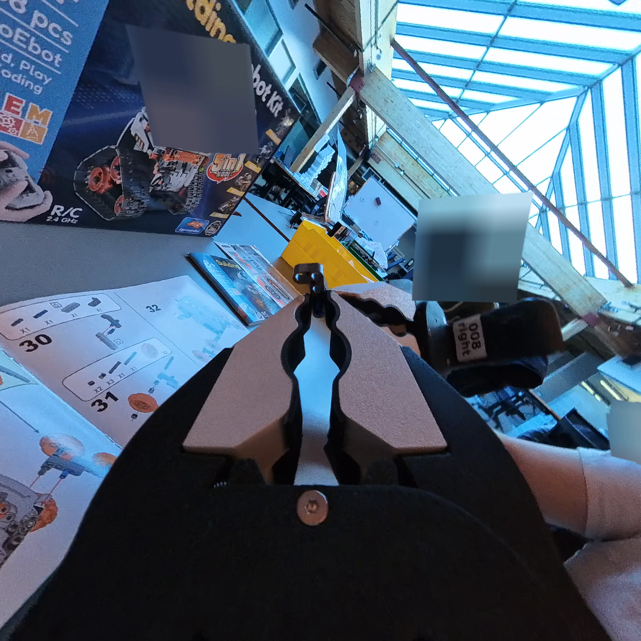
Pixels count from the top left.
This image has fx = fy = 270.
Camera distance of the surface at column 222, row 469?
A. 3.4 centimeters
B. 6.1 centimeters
B
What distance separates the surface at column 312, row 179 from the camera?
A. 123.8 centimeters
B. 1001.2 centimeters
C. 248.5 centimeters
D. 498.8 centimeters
D
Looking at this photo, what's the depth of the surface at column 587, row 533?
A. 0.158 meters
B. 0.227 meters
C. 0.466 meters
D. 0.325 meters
D
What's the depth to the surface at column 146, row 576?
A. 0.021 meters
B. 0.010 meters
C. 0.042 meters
C
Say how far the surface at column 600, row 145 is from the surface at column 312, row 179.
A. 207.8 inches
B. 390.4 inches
A
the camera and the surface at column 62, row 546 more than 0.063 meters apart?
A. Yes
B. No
A
